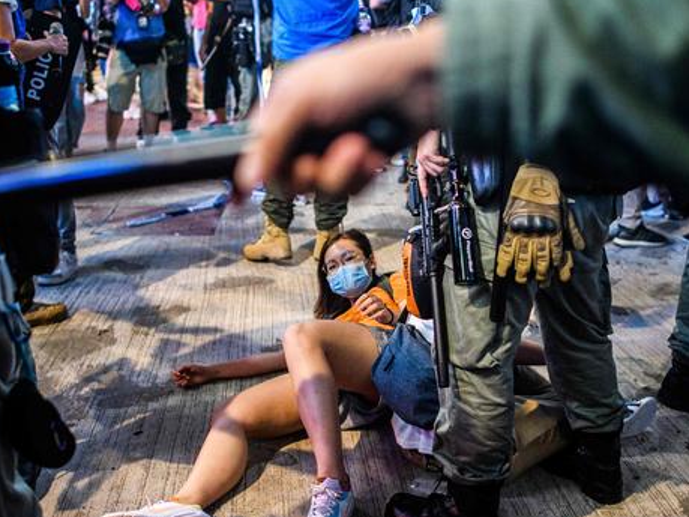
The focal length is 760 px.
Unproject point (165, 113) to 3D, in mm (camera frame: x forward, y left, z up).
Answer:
(6900, 1635, 1325)

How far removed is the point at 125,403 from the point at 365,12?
13.4ft

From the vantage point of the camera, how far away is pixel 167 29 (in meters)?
6.19

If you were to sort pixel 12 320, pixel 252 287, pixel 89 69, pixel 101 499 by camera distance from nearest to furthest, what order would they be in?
pixel 12 320, pixel 101 499, pixel 252 287, pixel 89 69

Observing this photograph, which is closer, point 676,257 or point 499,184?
point 499,184

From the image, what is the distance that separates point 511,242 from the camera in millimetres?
2007

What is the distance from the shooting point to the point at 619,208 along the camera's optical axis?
253cm

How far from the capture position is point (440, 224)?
2.14 m

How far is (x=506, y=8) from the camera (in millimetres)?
823

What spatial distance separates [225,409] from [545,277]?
3.94 feet

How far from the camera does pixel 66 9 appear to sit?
12.8 feet

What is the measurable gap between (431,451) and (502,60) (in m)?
1.79

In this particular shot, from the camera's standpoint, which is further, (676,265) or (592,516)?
(676,265)

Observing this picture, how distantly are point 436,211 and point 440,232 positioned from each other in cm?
7

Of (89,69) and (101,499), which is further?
(89,69)

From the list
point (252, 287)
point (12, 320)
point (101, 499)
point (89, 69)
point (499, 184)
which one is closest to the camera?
point (12, 320)

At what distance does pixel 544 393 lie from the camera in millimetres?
2800

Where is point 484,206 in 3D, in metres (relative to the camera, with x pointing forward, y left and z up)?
(2.08, -0.38, 0.14)

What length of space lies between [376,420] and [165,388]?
36.8 inches

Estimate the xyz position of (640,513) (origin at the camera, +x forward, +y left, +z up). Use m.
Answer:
(2.39, -0.91, -0.78)

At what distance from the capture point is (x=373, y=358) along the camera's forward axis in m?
2.71

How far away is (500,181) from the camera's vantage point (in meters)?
2.03

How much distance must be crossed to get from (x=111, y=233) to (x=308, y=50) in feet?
6.59
